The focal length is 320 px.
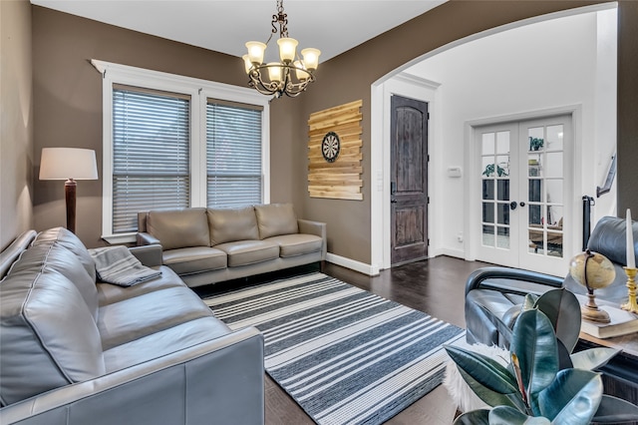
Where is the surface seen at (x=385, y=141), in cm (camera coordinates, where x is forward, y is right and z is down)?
(443, 93, -100)

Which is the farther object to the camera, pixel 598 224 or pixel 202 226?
pixel 202 226

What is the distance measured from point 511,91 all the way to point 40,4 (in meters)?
5.64

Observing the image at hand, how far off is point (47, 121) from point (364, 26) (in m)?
3.62

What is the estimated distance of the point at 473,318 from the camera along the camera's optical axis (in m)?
1.87

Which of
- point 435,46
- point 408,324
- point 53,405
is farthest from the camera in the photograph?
point 435,46

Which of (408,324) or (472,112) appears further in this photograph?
(472,112)

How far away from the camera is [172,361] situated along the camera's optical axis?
1041 millimetres

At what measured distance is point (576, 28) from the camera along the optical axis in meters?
3.74

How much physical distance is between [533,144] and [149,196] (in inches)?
200

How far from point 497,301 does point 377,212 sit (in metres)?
2.47

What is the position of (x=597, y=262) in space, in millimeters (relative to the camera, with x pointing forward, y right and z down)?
(1260, 1113, 201)

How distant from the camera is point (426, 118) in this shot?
507cm

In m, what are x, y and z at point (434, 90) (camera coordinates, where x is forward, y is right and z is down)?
(5.12, 1.87, -1.99)

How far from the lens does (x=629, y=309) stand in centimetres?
138

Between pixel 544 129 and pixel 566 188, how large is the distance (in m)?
0.82

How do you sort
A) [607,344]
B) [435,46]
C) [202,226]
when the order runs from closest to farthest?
[607,344] < [435,46] < [202,226]

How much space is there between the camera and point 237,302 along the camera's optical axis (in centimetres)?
324

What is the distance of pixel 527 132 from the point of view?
427 cm

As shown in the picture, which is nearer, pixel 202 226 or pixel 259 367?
pixel 259 367

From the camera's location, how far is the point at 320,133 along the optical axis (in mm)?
4867

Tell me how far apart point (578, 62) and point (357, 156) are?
2.81 m

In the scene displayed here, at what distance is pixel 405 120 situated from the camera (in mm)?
4781
